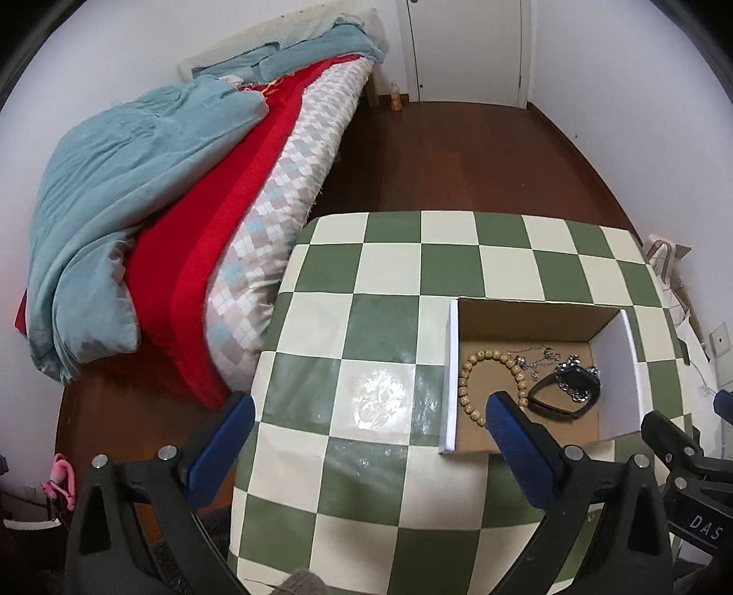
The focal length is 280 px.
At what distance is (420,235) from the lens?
0.347 m

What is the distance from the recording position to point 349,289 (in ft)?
1.053

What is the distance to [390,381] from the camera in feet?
0.853

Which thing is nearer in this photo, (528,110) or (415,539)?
(415,539)

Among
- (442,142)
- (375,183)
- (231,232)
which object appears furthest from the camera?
(442,142)

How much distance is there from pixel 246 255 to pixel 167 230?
7.06 inches

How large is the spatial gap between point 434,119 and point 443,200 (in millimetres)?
892

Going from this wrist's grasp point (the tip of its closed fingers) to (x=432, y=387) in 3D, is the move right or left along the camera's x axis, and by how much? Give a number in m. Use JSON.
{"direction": "right", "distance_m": 0.059}

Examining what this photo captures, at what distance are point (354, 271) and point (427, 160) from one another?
1.110 meters

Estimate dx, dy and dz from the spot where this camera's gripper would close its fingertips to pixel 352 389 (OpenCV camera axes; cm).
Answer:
(-1.5, 4.1, 13.1)

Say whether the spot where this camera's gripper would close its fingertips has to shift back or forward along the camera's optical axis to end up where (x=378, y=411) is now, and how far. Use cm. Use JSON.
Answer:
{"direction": "forward", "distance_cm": 11.7}

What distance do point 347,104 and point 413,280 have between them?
79.6 centimetres

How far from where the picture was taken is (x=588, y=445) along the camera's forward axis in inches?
7.40

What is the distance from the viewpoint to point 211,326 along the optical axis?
31.1 centimetres

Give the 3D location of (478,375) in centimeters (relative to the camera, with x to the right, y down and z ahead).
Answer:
(10.4, 6.2, 24.8)

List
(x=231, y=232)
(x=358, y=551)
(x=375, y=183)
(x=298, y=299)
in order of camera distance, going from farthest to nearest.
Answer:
(x=375, y=183) → (x=231, y=232) → (x=298, y=299) → (x=358, y=551)

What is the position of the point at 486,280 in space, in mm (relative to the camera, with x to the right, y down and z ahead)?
(134, -34, 299)

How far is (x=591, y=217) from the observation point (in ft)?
2.914

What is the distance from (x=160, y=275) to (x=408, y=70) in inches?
80.80

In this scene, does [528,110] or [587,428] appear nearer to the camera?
[587,428]

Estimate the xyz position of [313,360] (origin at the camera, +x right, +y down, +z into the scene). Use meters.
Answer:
(-0.057, 0.052, 0.283)

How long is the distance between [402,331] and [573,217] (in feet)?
3.604

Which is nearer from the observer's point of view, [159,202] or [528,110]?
[159,202]

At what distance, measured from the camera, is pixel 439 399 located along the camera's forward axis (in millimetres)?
244

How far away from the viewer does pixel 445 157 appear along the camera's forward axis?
1.174 m

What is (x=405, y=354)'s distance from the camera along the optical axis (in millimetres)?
272

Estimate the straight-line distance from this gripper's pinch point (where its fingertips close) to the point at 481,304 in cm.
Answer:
13.1
